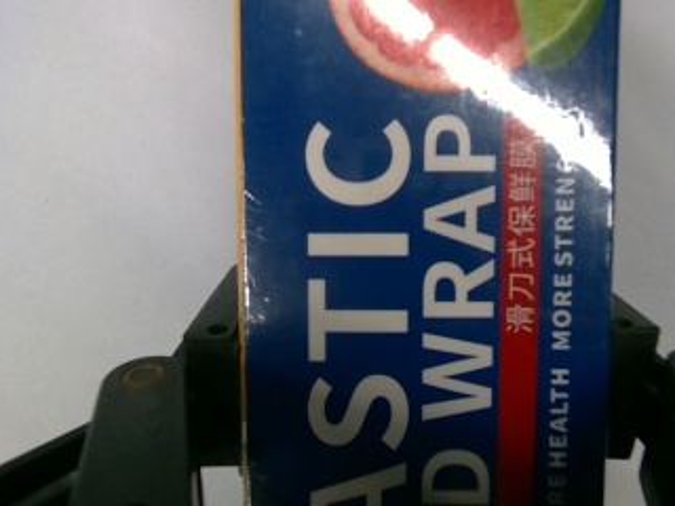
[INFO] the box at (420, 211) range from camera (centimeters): 5.9
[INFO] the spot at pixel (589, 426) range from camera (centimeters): 6.0
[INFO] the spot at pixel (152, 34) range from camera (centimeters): 12.1
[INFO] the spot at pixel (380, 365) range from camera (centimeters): 6.2
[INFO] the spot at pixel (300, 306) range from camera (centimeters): 6.2
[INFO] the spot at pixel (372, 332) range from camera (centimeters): 6.1
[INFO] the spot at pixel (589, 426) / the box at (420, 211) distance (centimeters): 3.7
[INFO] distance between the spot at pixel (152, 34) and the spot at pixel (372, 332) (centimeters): 10.5
